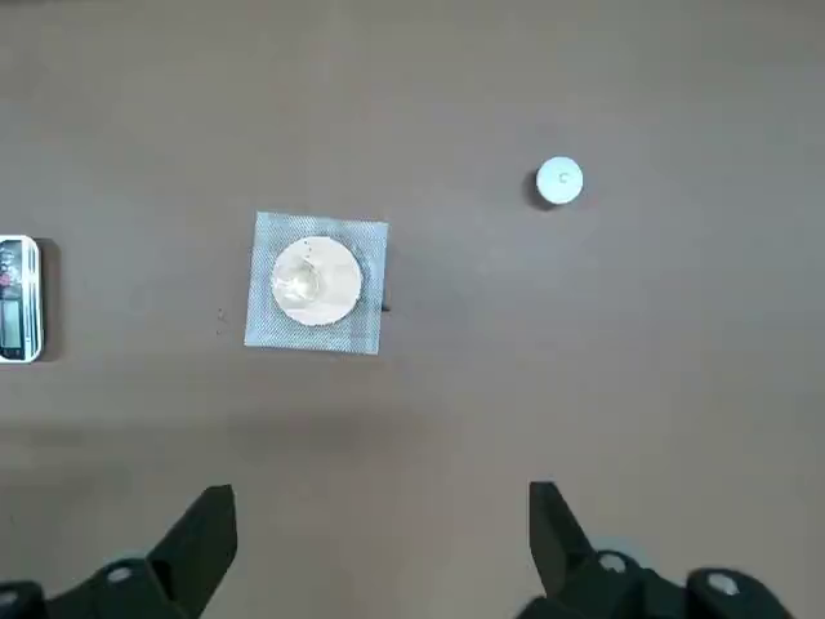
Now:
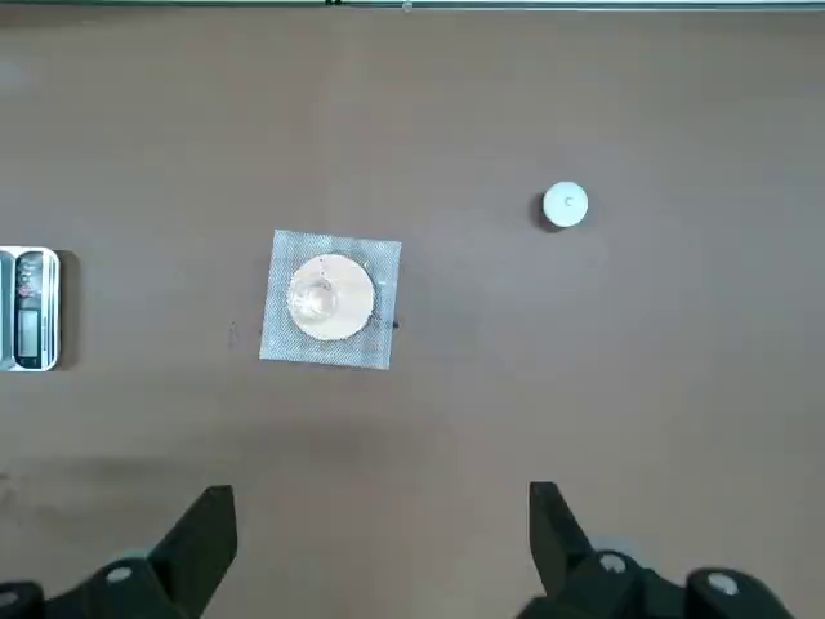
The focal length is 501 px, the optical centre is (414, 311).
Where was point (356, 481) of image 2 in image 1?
[349, 469]
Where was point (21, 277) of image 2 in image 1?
[1, 267]
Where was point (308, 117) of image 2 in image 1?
[292, 96]
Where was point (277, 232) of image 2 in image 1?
[260, 215]
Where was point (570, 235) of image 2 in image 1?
[565, 214]
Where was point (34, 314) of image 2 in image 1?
[15, 303]
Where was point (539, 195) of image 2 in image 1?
[532, 172]
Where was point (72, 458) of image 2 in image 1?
[60, 450]
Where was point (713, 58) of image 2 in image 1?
[712, 25]
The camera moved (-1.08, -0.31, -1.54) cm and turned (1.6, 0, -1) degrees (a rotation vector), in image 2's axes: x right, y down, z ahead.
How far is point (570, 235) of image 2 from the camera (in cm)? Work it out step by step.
Same point in image 1: (565, 214)
Lens distortion: small
With the camera's turn undone = (565, 214) rotated by (-1.6, 0, 1) degrees = (566, 231)
Parallax in x = 566 - 570 = -4 px, too small to triangulate
Estimated depth ~ 61.8 cm
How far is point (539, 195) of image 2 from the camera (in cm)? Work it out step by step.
Same point in image 1: (532, 172)
Lens distortion: small
With the camera's turn undone = (532, 172) rotated by (-1.6, 0, 1) degrees = (533, 189)
Parallax in x = 533 - 539 = -6 px, too small to triangulate
Estimated depth ~ 61.8 cm
